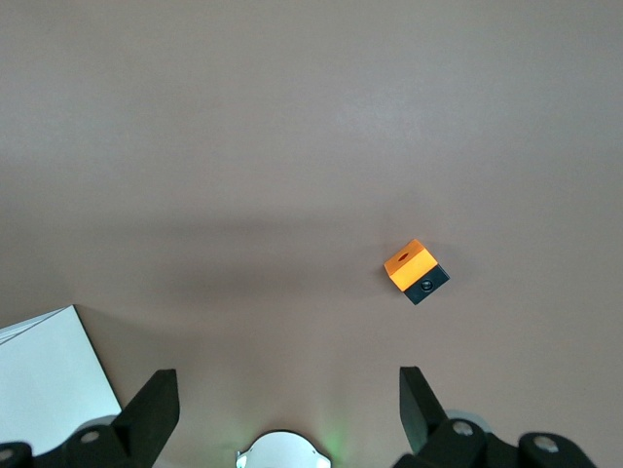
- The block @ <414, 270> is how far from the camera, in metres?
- The camera is 0.585 m from the block @ <414, 270>.
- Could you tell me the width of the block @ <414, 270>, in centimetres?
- Around 7.1 cm across.
